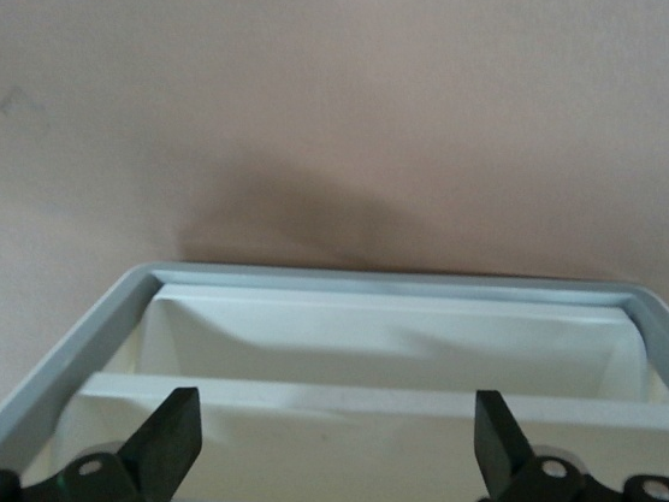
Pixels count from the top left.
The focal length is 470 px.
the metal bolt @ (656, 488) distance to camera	9.5 cm
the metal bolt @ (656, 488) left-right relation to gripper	right
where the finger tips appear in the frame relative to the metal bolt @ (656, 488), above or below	above
